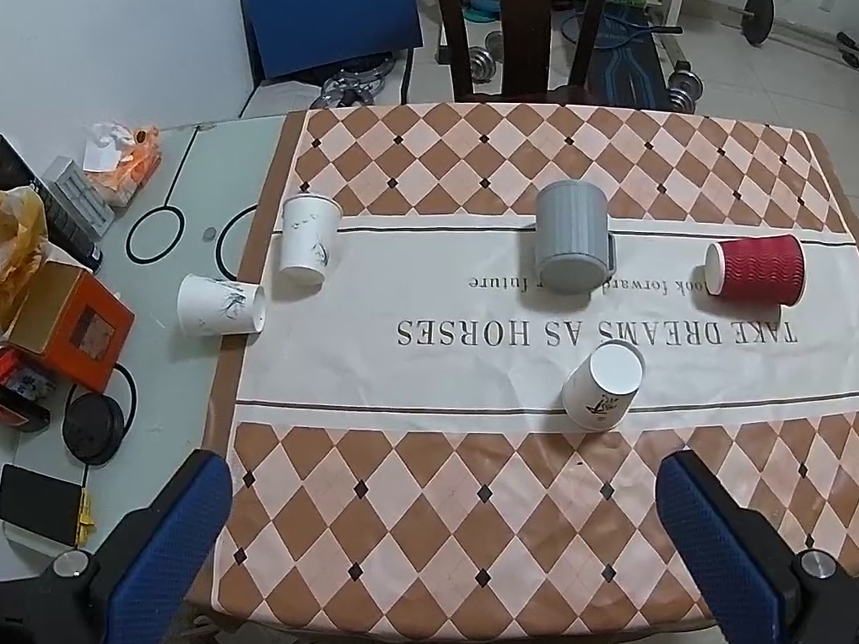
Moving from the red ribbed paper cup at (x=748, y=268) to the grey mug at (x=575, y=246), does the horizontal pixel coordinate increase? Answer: no
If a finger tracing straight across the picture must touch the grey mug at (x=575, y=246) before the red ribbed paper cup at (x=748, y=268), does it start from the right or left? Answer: left
